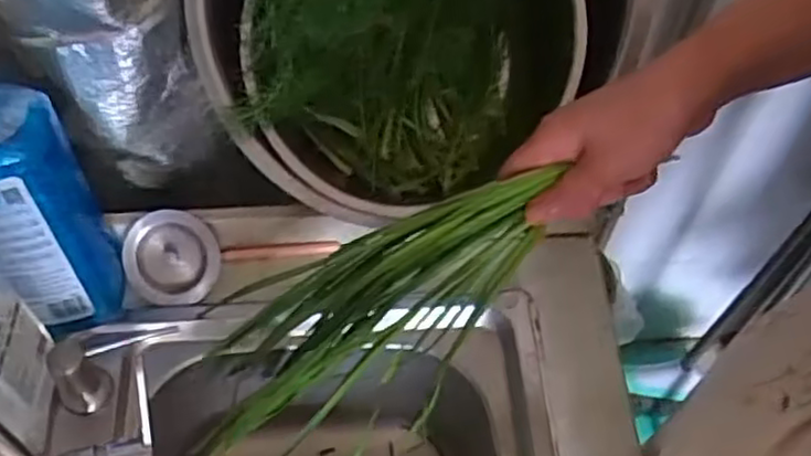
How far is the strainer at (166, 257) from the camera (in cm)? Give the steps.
Edges: (122, 257), (221, 257)
Real span ~ 8.8 cm
Span in pixels = 221 - 122 = 99 px
Focal length ~ 760 px
Depth = focal length * real span / span in pixels = 760 * 8.8 / 99 = 67.6 cm
